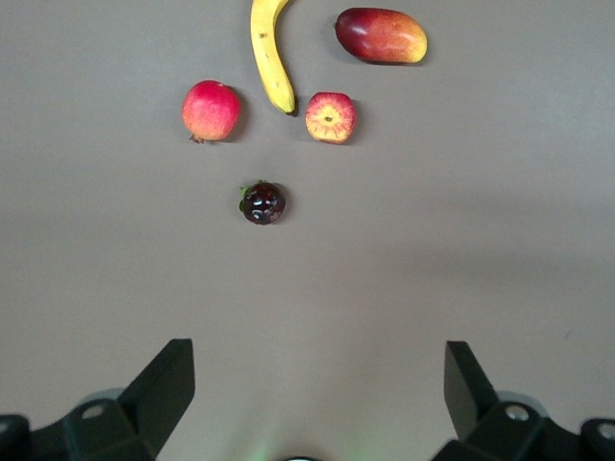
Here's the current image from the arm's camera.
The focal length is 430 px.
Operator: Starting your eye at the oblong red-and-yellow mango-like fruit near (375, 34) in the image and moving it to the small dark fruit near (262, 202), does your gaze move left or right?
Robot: left
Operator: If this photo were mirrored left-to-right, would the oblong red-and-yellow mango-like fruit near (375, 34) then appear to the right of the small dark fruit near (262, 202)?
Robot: no
